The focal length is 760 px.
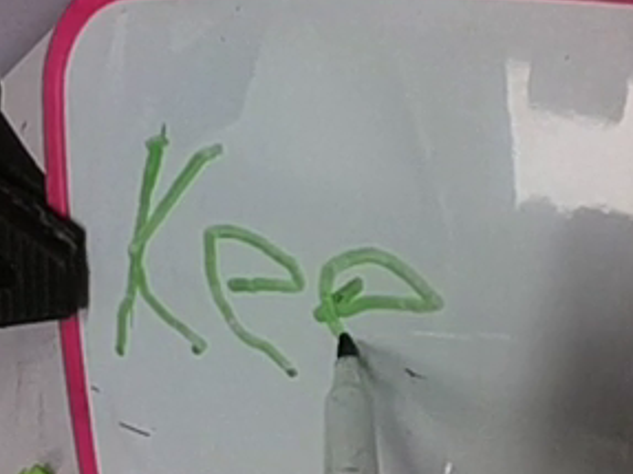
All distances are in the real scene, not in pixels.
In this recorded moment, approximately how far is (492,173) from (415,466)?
0.06 meters

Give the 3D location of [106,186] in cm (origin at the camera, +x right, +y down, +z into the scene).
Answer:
(-4.4, -1.1, 15.4)

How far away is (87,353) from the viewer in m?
0.17

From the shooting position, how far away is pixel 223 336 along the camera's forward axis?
149 millimetres

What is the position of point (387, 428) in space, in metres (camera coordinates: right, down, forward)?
(0.013, 0.036, 0.138)

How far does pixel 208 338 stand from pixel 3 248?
5.3 centimetres

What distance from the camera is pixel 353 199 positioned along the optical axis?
12.9 cm

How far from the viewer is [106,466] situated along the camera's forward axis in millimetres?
177

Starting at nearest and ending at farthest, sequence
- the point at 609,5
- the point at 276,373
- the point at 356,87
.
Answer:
1. the point at 609,5
2. the point at 356,87
3. the point at 276,373

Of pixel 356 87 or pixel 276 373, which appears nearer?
pixel 356 87

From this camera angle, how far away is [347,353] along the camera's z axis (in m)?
0.14

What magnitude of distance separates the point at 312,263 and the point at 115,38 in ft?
0.20

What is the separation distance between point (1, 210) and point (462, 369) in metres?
0.10

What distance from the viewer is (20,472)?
37.5 cm

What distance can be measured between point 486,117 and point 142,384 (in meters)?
0.10

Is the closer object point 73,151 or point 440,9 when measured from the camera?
point 440,9

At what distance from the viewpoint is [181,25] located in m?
0.14

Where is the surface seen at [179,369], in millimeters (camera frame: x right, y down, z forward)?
(-29, 28, 157)

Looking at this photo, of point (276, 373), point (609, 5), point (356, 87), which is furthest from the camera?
point (276, 373)

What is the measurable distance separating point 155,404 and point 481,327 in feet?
0.25

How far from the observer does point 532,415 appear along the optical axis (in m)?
0.12

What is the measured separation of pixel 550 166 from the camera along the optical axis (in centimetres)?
11.3

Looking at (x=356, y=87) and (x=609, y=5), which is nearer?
(x=609, y=5)
